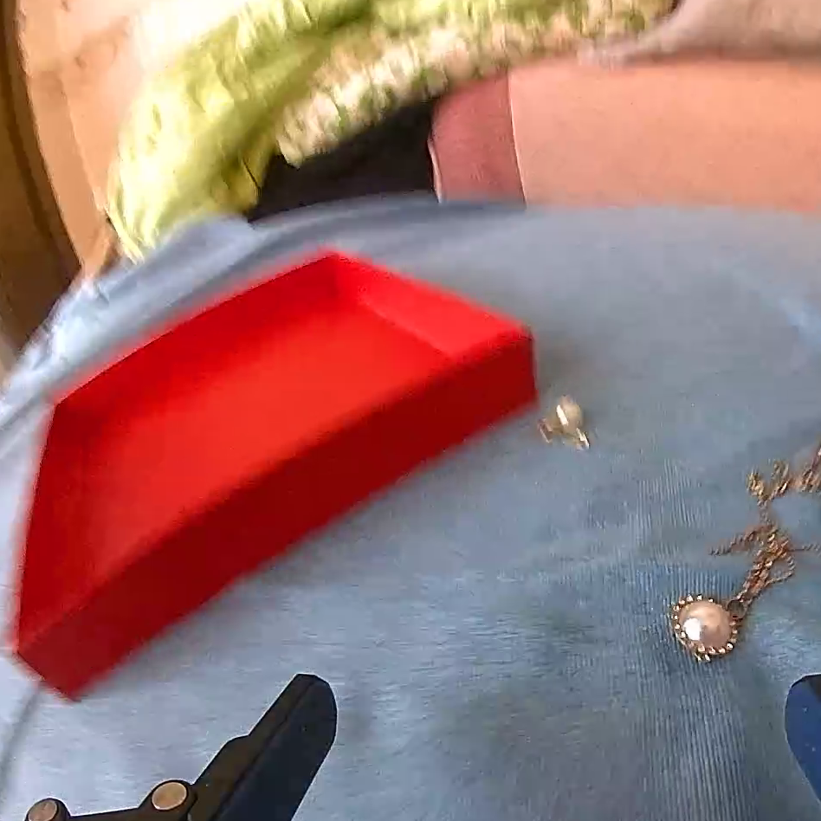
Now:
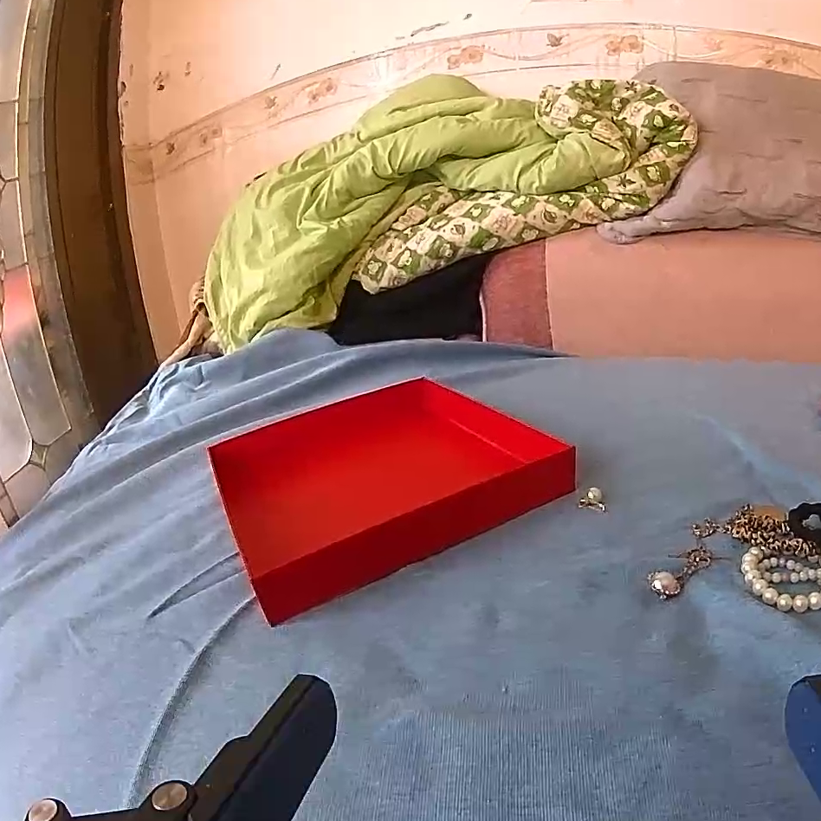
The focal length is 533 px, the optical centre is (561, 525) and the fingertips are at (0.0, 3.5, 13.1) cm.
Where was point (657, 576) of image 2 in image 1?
[691, 608]
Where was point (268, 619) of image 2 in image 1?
[64, 693]
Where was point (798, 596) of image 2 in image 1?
out of view
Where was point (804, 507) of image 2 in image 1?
out of view
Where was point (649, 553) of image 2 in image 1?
[672, 544]
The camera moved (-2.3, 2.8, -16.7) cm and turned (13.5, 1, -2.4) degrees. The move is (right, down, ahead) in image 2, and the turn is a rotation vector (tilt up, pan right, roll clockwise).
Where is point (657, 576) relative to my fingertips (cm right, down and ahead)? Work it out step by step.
Same point in image 1: (691, 608)
Lens distortion: small
Without the rotation = (691, 608) rotated by (-13.5, -1, 2.4) degrees = (683, 749)
Shift in y = 749 - 576 = 173 px
Pixels from centre = 749 - 525 = 224 px
Depth = (focal length * move down - pixels from centre * move ahead) / shift = (533 * 2.8 - 224 * (-16.7)) / 173 = (1492.4 - (-3740.8)) / 173 = 5233.2 / 173 = 30.2 cm
Right of the camera = (x - centre x) * depth / focal length = (657 - 561) * 30.2 / 533 = 5.4 cm
Down from the camera = (y - centre y) * depth / focal length = (576 - 525) * 30.2 / 533 = 2.9 cm
From the fingertips = (right, down, depth) - fingertips = (5.4, 2.9, 30.2) - (0.0, 3.5, 13.1) = (5.4, -0.6, 17.1) cm
Is that point where the fingertips would close? no
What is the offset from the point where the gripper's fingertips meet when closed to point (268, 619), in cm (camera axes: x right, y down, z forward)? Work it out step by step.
Same point in image 1: (64, 693)
Lens distortion: too large to triangulate
Depth by eye ≈ 26.6 cm
Right of the camera ≈ -16.6 cm
Down from the camera ≈ 5.3 cm
From the fingertips = (right, down, depth) - fingertips = (-16.6, 5.3, 26.6) - (0.0, 3.5, 13.1) = (-16.6, 1.8, 13.5) cm
Is that point where the fingertips would close? no
